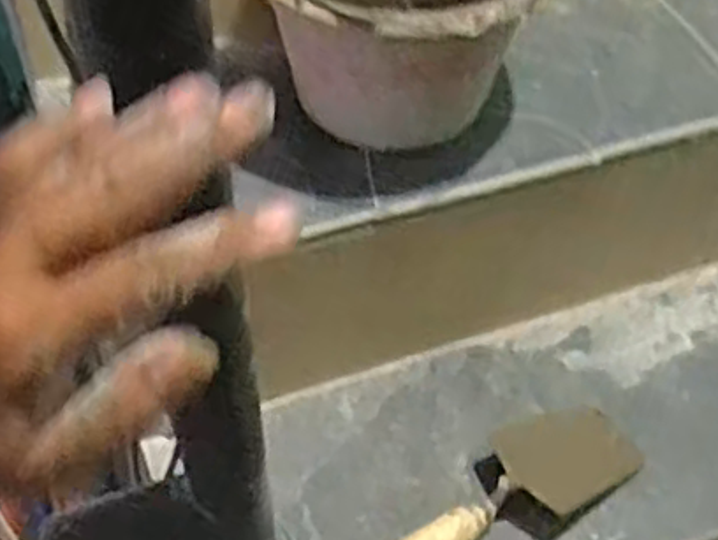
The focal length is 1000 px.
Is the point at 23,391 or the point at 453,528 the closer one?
the point at 23,391

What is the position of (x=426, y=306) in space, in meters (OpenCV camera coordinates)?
(0.069, 0.039, 1.038)

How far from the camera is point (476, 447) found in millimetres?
917

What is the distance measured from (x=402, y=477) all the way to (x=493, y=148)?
302 millimetres

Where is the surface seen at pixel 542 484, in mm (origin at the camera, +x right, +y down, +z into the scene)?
(165, 193, 893)

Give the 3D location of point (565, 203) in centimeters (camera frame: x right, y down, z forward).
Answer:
(20.6, -6.5, 102.6)

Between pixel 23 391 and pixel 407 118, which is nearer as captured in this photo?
pixel 23 391

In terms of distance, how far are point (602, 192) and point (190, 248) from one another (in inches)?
30.46

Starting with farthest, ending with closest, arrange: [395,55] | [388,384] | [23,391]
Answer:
[388,384] > [395,55] > [23,391]

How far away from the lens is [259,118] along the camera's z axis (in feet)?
1.069

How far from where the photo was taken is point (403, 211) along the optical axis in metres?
0.844

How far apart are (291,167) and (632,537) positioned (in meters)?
0.439

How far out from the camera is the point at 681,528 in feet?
2.917

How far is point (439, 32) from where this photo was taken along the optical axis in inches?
28.63

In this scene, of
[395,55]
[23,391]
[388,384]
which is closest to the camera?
[23,391]

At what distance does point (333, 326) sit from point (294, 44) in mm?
296

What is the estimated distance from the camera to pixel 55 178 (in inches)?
12.79

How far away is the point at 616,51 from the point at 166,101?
75.1cm

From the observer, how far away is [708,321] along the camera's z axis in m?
1.059

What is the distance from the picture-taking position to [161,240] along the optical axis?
1.037ft

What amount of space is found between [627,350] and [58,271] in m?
0.795

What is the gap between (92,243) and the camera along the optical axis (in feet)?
1.026

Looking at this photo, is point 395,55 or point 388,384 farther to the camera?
point 388,384
